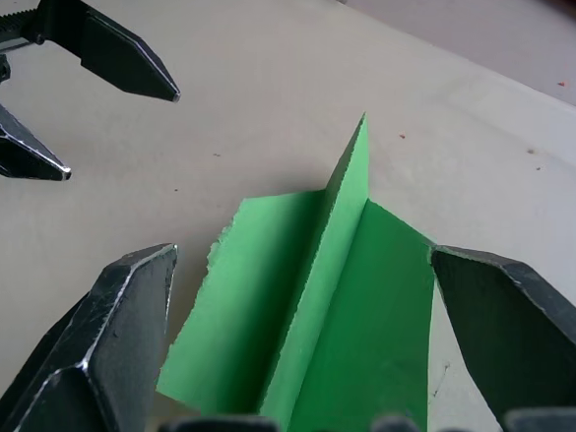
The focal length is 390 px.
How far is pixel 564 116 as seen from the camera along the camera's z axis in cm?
24.2

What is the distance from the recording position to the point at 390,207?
0.199 m

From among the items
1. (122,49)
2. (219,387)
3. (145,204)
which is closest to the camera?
(219,387)

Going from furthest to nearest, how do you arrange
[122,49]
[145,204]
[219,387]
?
[145,204]
[122,49]
[219,387]

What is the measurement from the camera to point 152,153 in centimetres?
23.9

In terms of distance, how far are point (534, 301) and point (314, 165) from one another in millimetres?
162

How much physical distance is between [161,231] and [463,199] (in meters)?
0.157

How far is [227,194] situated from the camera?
214 millimetres

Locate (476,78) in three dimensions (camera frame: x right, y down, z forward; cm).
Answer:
(13.2, -9.7, 27.1)

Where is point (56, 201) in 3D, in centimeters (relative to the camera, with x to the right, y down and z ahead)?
(-13.1, -0.8, 21.5)

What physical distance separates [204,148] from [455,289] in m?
0.180

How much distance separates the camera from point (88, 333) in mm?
62

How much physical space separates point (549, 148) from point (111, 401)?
25.1 cm

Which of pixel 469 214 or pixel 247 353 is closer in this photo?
pixel 247 353

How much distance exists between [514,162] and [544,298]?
175mm

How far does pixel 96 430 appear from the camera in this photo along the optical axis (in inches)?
2.43

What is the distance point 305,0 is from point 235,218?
30.2cm

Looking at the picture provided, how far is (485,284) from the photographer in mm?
81

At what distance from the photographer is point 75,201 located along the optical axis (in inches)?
8.48

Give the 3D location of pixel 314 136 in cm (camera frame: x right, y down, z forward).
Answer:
(1.6, -4.9, 23.7)

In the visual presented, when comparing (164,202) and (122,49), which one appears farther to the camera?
(164,202)

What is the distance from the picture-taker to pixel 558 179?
20.8 cm

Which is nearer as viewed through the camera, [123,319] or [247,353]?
[123,319]
